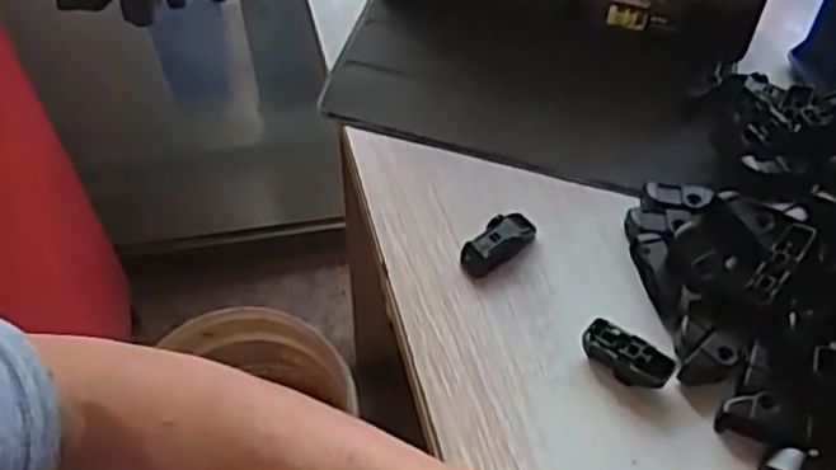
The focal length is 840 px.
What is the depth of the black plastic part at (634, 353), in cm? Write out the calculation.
Edges: (586, 328), (666, 383)
Physical size ≈ 4.9 cm
Size in the image = √((666 − 586)² + (383 − 328)²) = 97 px
Depth = focal length × physical size / size in the image = 840 × 4.9 / 97 = 42.4 cm
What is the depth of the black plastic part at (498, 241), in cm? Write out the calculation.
Edges: (463, 271), (527, 218)
Physical size ≈ 4.6 cm
Size in the image = √((527 − 463)² + (271 − 218)²) = 83 px
Depth = focal length × physical size / size in the image = 840 × 4.6 / 83 = 46.6 cm
